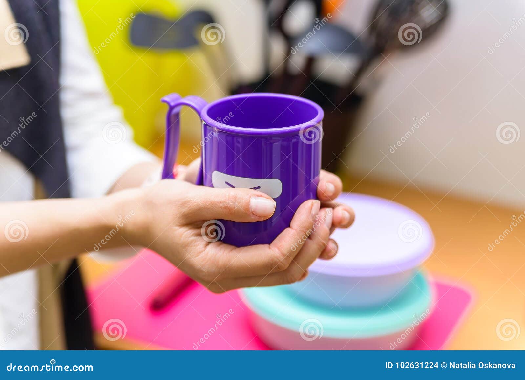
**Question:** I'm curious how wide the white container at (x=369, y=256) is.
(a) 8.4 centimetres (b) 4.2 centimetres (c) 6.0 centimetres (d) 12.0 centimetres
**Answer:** (d)

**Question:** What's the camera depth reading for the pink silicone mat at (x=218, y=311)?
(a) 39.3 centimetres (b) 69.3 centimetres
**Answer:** (b)

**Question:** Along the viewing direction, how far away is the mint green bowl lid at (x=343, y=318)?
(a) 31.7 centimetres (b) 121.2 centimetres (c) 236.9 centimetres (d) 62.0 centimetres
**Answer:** (d)

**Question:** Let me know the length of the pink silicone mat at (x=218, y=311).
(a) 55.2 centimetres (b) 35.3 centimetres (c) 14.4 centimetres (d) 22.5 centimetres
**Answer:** (b)

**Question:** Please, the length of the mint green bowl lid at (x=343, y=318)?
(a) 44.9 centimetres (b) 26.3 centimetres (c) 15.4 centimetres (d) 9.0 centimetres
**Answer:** (c)

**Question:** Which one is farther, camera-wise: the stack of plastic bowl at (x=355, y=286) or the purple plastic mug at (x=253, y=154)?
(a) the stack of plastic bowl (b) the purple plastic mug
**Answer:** (a)

